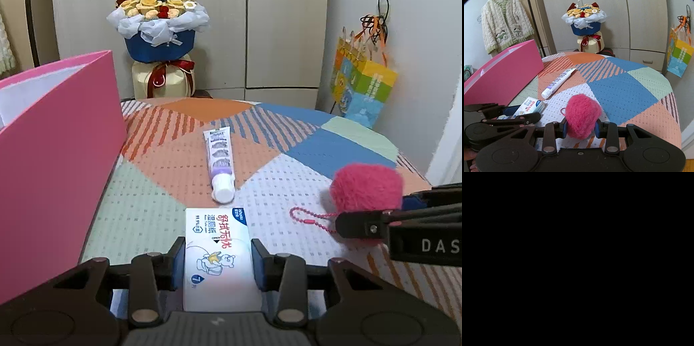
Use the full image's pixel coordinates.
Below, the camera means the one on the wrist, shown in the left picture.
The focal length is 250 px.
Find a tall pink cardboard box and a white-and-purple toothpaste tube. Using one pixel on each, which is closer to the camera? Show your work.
Tall pink cardboard box: at (33, 167), depth ≈ 11.3 cm
White-and-purple toothpaste tube: at (221, 162), depth ≈ 22.6 cm
Comparison: 11.3 < 22.6
Answer: tall pink cardboard box
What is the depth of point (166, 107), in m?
0.395
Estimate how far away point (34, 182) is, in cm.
11.4
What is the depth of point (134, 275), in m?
0.082
